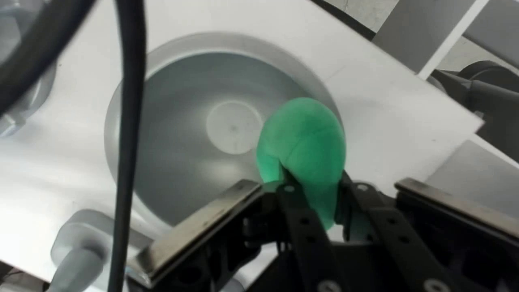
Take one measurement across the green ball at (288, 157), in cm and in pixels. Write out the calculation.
True span ~ 4.5 cm
Edge pixels: (257, 152), (343, 168)
Span in pixels = sqrt((343 - 257)**2 + (168 - 152)**2) = 87 px
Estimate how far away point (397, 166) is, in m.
0.199
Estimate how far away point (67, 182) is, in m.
0.220
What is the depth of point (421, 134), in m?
0.189
